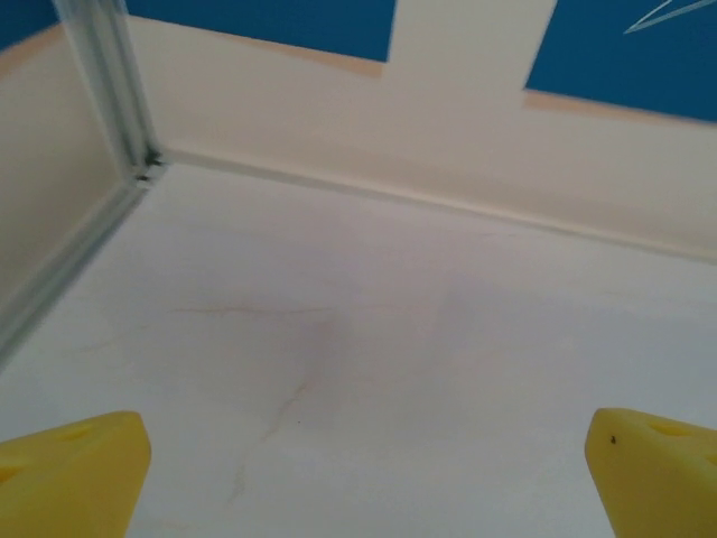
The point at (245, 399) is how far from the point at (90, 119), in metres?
0.336 m

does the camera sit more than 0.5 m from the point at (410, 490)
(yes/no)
no

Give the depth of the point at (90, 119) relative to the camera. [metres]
0.444 m

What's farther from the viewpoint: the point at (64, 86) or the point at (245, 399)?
the point at (64, 86)

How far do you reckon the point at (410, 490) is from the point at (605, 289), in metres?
0.287 m

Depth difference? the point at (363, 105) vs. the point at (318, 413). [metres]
0.121 m

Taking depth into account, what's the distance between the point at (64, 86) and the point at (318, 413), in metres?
0.376 m

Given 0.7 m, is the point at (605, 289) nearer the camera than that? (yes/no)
yes

